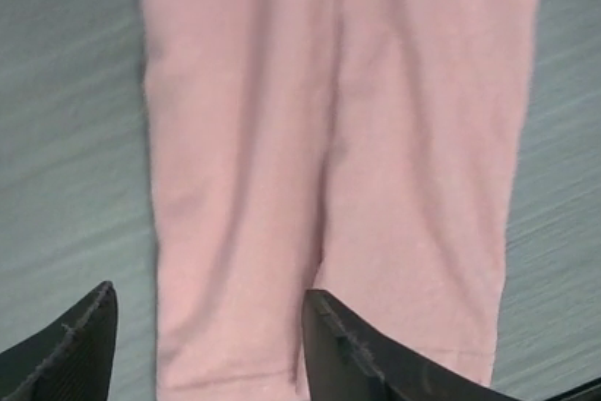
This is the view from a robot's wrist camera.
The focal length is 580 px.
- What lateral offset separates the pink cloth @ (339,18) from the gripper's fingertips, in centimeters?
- 6.6 centimeters right
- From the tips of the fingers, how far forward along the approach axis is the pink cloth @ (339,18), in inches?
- Approximately 7.8 inches
